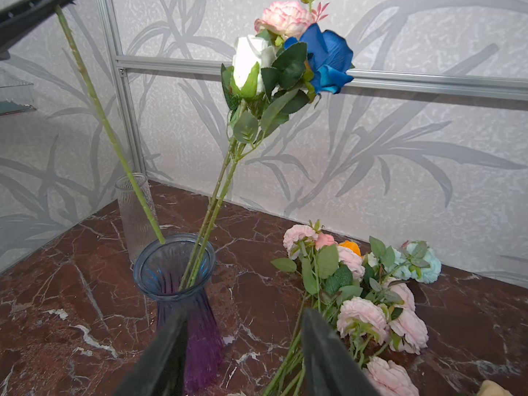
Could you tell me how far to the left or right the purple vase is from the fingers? 10.8 cm to the left
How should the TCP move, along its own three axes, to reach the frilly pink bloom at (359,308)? 19.6 cm to the right / 27.2 cm down / 20.8 cm forward
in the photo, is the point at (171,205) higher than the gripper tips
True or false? true
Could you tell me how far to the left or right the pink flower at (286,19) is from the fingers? 5.1 cm to the right
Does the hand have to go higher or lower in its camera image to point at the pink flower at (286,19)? up
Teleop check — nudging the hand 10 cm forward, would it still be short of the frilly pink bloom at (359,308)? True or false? true
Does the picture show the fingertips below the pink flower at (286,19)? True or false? true
